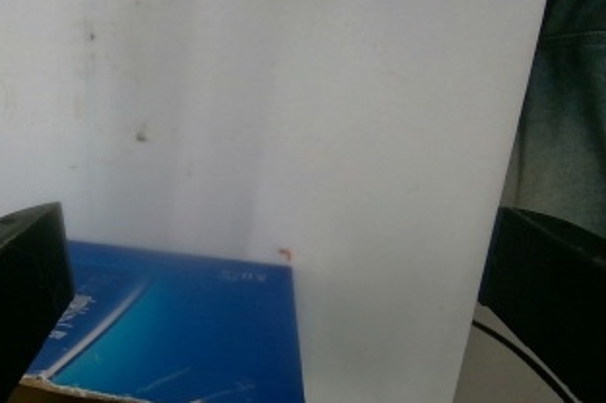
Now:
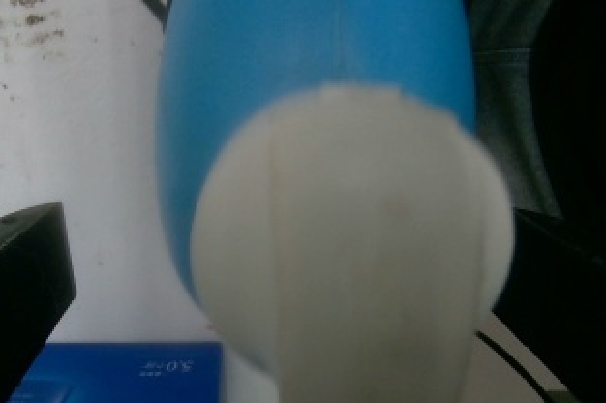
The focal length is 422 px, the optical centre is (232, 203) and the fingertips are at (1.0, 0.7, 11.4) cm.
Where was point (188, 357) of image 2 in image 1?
[262, 272]
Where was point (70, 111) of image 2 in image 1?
[189, 21]
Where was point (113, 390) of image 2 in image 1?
[193, 284]
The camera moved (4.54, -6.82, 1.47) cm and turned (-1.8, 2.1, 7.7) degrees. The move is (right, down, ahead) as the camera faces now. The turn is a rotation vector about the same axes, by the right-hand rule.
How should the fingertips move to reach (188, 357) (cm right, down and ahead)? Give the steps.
In image 1: (262, 272)
Lens distortion: small
Corrected for the turn = (262, 272) rotated by (1.8, -2.1, -7.7) degrees = (254, 255)
Parallax in y = 255 - 357 = -102 px
Pixels from centre = 255 - 203 = 52 px
Depth = (focal length * move down - pixels from centre * move ahead) / parallax = (422 * (-6.82) - 52 * 1.47) / (-102) = (-2878.04 - 76.44) / (-102) = -2954.48 / (-102) = 29.0 cm
Right of the camera = (x - centre x) * depth / focal length = (188 - 232) * 29.0 / 422 = -3.0 cm
Down from the camera = (y - centre y) * depth / focal length = (357 - 203) * 29.0 / 422 = 10.6 cm
Offset = (right, down, depth) - fingertips = (-3.0, 10.6, 29.0) - (1.0, 0.7, 11.4) = (-4.0, 9.9, 17.6) cm
If I closed now, would that point be between the fingertips? no
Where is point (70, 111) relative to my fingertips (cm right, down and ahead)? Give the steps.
In image 1: (189, 21)
Lens distortion: small
Corrected for the turn = (189, 21) rotated by (1.8, -2.1, -7.7) degrees = (147, 13)
Parallax in y = 13 - 111 = -98 px
Pixels from centre = 13 - 203 = -190 px
Depth = (focal length * move down - pixels from centre * move ahead) / parallax = (422 * (-6.82) - (-190) * 1.47) / (-98) = (-2878.04 - (-279.3)) / (-98) = -2598.74 / (-98) = 26.5 cm
Right of the camera = (x - centre x) * depth / focal length = (70 - 232) * 26.5 / 422 = -10.2 cm
Down from the camera = (y - centre y) * depth / focal length = (111 - 203) * 26.5 / 422 = -5.8 cm
Offset = (right, down, depth) - fingertips = (-10.2, -5.8, 26.5) - (1.0, 0.7, 11.4) = (-11.2, -6.5, 15.1) cm
If I closed now, would that point be between the fingertips? no
